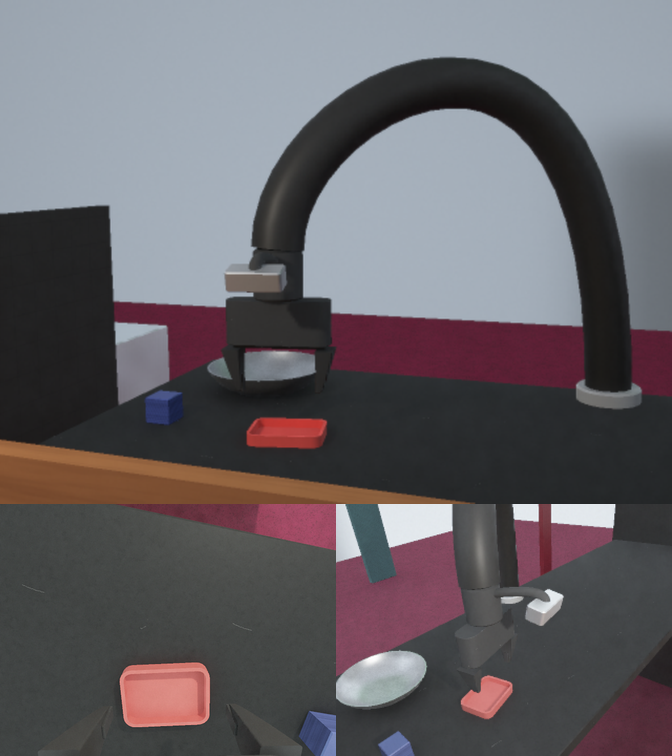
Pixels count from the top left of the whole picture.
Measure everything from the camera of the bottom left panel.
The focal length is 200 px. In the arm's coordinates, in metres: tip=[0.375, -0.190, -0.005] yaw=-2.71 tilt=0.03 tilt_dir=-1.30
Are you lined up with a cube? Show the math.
Cube: pixel (320, 733)
Spot straight below the gripper: (168, 674)
Gap right in the picture ≈ 0.164 m
Gap up in the picture ≈ -0.063 m
Picture right, in the arm's axes = (cos(yaw), sin(yaw)) = (cos(-2.71), sin(-2.71)) = (-0.908, -0.418)
Picture up, in the arm's axes = (-sin(yaw), cos(yaw)) = (0.418, -0.908)
Move = gap right × picture right + gap up × picture up = 0.164 × (-0.908, -0.418) + (-0.063) × (0.418, -0.908) = (-0.175, -0.011) m
New position = tip + move = (0.375, -0.190) + (-0.175, -0.011) = (0.200, -0.201) m
Distance to move = √((-0.175)² + (-0.011)²) = 0.175 m
Lined up (within 0.02 m)? 0.175 ≥ 0.02, so no
